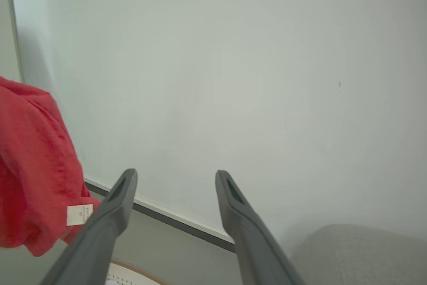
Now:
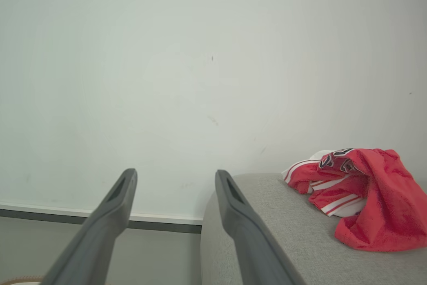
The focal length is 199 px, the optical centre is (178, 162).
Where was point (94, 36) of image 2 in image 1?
[218, 57]
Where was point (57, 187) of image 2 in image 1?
[154, 187]
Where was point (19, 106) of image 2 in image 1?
[141, 114]
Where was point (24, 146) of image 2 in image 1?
[136, 148]
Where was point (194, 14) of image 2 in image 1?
[334, 35]
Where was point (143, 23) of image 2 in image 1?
[271, 45]
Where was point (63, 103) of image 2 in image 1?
[176, 116]
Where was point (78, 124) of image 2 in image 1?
[185, 136]
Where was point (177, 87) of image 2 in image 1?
[296, 112]
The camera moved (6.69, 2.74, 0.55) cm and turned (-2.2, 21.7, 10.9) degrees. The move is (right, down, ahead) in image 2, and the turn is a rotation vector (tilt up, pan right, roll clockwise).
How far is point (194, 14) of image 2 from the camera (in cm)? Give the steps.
Same point in image 1: (334, 35)
Lens distortion: too large to triangulate
Depth ≈ 46.8 cm
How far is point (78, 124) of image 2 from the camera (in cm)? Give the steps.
Same point in image 1: (185, 136)
Lens distortion: small
Without the rotation = (185, 136) rotated by (2.2, -21.7, -10.9) degrees = (101, 133)
Shift in x = 101 - 78 = 23 px
Pixels from centre = 101 - 178 = -77 px
Depth = (focal length · move right - pixels from centre · move ahead) / shift = (199 · 6.69 - (-77) · 0.55) / 23 = (1331.31 - (-42.35)) / 23 = 1373.66 / 23 = 59.7 cm
